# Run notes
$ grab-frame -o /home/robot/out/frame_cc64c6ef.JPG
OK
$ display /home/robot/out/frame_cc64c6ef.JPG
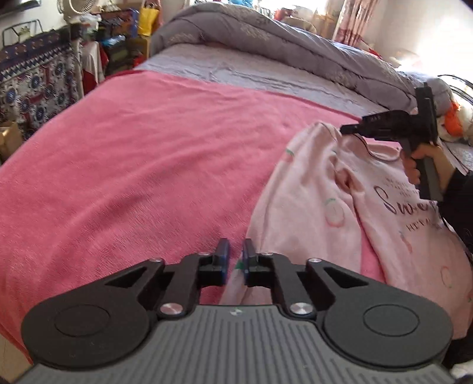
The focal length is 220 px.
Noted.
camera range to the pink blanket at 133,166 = 21.2 cm
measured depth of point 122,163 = 21.0 cm
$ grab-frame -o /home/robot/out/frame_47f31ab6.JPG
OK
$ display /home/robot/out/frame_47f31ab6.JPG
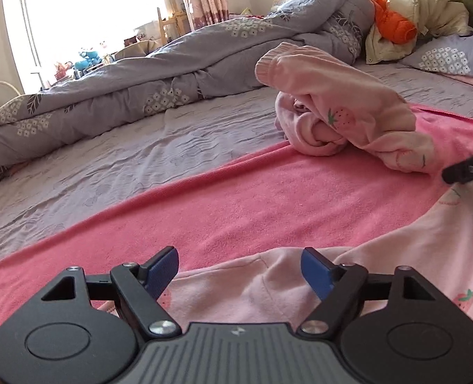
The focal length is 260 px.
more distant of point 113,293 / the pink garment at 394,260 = the pink garment at 394,260
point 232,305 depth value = 15.0 cm
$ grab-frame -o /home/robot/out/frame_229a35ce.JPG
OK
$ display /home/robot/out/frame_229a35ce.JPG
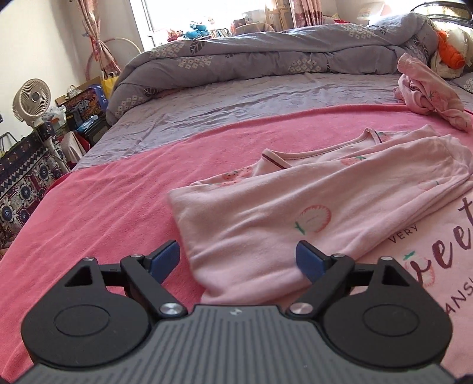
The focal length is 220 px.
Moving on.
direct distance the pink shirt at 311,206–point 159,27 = 325.0 cm
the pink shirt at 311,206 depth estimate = 18.6 cm
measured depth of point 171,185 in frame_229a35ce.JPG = 28.5 cm
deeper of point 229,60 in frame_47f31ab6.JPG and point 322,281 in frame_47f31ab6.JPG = point 229,60 in frame_47f31ab6.JPG
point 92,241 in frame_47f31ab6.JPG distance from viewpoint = 25.2 cm
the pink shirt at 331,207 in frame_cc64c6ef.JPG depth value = 21.6 cm
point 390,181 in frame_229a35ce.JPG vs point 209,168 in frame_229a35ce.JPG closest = point 390,181 in frame_229a35ce.JPG
